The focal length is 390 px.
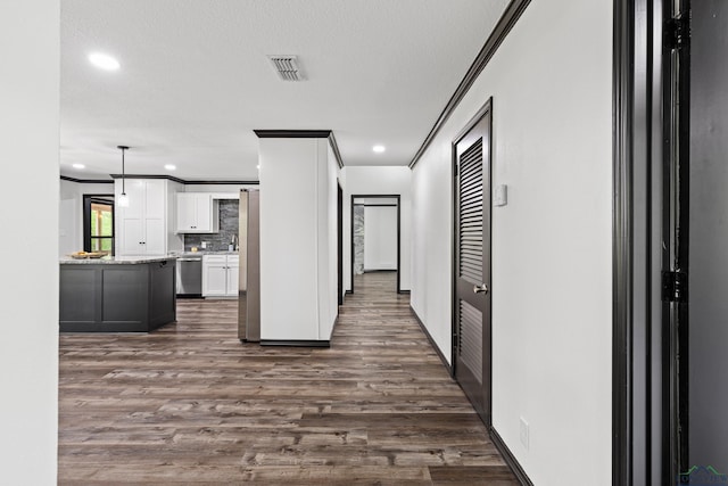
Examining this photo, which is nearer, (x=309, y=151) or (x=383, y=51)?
(x=383, y=51)

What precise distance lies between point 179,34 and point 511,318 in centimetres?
249

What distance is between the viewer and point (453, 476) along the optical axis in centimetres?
201

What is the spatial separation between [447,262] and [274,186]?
2.02 m

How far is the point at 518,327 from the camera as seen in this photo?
1.97 m

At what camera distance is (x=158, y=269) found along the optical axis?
5.29 metres

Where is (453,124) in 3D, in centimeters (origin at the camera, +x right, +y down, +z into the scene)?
(78, -103, 343)

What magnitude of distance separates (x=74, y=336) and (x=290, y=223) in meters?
3.12

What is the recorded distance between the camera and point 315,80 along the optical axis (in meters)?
3.00

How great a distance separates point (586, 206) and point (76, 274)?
5.69 metres

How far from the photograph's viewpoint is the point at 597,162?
51.8 inches

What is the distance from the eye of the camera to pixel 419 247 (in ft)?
17.8

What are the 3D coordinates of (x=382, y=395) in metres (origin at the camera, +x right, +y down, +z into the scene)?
(0.14, 1.17, 3.01)

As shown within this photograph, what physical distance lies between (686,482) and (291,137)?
4.05m

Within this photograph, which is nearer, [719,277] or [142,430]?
[719,277]

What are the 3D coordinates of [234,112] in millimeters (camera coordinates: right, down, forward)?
(-1239, -1255, 3771)

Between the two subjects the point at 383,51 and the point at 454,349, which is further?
the point at 454,349

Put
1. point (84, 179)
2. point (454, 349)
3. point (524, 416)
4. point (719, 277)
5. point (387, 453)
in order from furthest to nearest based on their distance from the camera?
point (84, 179) → point (454, 349) → point (387, 453) → point (524, 416) → point (719, 277)

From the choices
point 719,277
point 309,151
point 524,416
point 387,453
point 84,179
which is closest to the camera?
point 719,277

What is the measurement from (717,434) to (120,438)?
286cm

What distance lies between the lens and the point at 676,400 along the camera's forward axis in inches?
44.8

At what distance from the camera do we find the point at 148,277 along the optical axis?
5008 millimetres

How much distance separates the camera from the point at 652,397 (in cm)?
115
